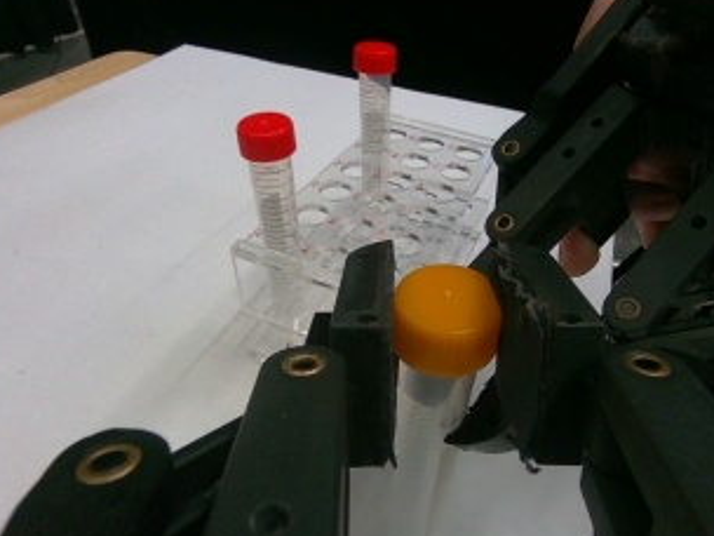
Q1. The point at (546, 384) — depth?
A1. 70 mm.

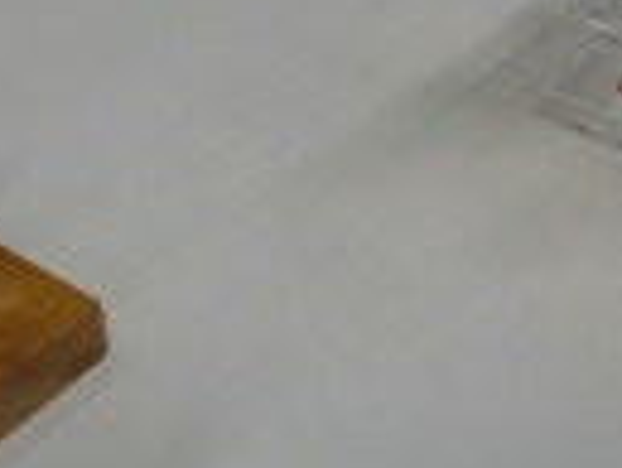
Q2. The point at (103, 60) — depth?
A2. 336 mm.

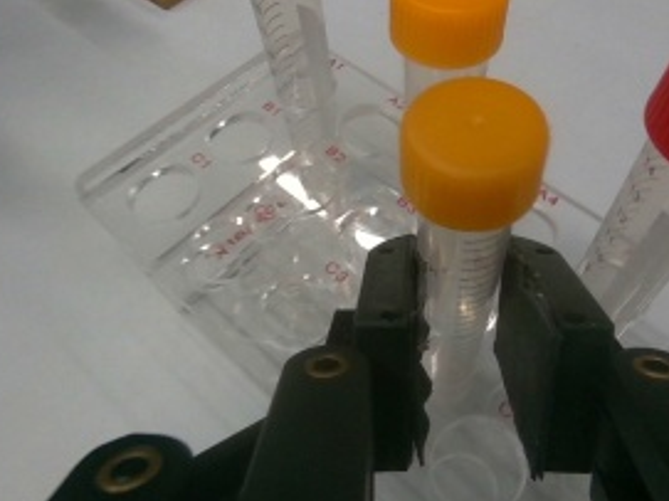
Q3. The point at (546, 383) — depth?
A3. 73 mm.

